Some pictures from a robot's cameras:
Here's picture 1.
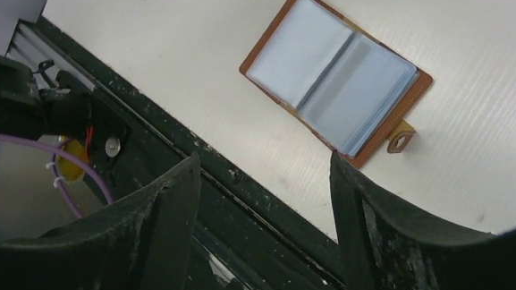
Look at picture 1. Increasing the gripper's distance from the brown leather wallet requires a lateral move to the left.
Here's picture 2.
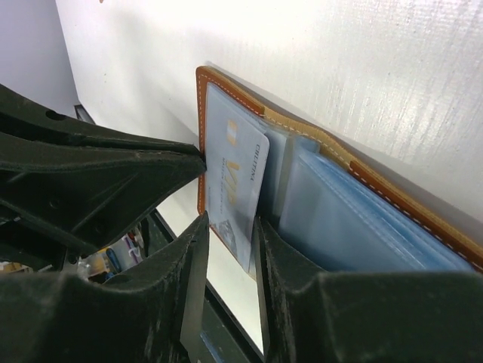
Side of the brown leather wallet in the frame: right.
